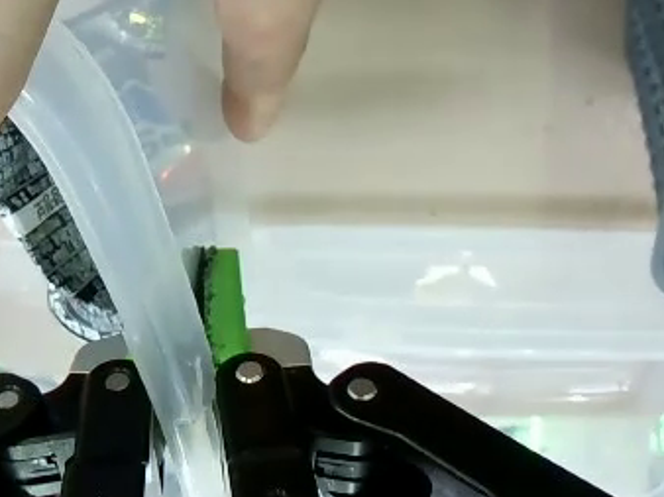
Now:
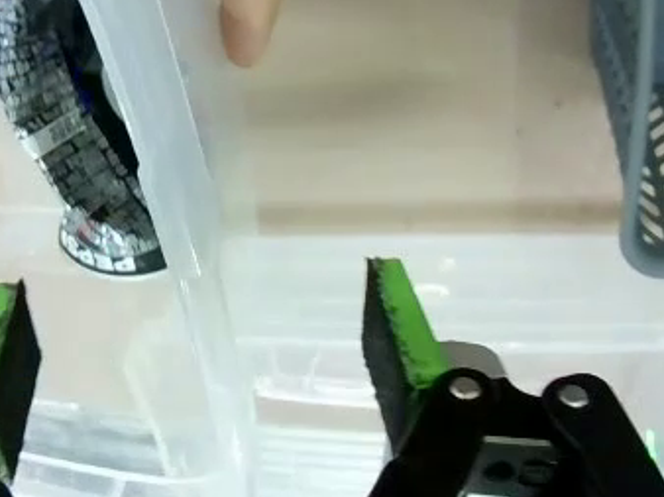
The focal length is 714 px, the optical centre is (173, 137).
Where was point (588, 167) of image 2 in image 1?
[616, 165]
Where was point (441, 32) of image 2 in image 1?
[471, 28]
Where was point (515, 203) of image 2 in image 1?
[541, 199]
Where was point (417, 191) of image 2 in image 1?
[442, 185]
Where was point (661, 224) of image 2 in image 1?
out of view
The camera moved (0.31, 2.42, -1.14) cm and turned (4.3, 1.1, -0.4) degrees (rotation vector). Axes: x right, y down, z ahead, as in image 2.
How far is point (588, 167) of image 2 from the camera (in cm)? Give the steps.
In image 1: (616, 165)
Lens distortion: too large to triangulate
Estimated depth ≈ 33.5 cm
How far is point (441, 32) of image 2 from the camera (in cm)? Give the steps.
In image 1: (471, 28)
Lens distortion: too large to triangulate
Estimated depth ≈ 32.3 cm
